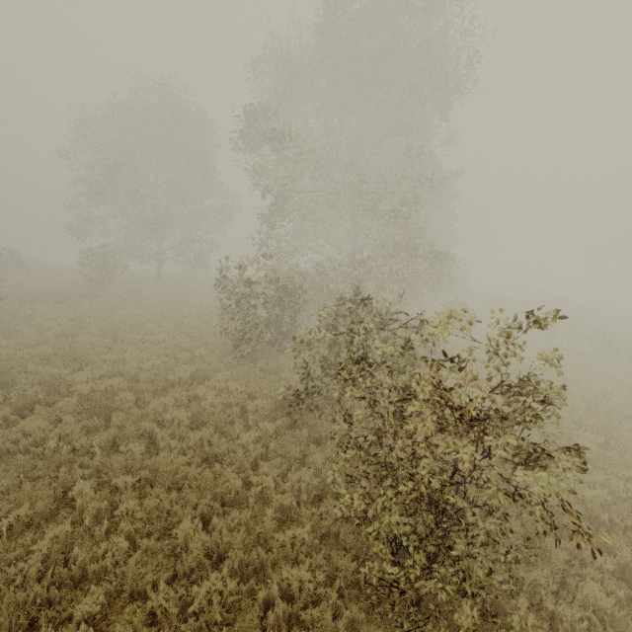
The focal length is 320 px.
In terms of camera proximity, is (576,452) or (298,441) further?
(298,441)

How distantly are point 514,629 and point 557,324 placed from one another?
2286cm

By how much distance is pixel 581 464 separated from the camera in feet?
9.08

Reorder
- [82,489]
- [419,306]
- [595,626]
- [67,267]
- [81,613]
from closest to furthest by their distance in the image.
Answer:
[81,613] < [595,626] < [82,489] < [419,306] < [67,267]

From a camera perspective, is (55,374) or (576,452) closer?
(576,452)

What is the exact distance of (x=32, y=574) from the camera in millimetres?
4168

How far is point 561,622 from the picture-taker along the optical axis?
14.1ft

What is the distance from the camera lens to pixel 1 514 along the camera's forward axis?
16.8 feet

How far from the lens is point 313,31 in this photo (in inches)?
727

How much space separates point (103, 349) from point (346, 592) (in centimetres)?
1135

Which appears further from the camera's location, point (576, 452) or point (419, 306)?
point (419, 306)

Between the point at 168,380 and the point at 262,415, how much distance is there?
3.57m

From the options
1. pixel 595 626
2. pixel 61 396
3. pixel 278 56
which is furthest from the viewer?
pixel 278 56

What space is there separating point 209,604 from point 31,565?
8.02 ft

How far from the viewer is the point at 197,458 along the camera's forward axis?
6.89 m

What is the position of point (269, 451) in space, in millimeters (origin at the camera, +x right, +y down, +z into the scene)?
(-1067, 3090, 7191)

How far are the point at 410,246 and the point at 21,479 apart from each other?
47.6ft

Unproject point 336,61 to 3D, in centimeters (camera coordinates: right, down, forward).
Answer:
(96, -1210, 1504)

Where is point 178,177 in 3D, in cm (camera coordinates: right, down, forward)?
(-1043, -1050, 2392)

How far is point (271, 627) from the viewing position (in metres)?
3.97
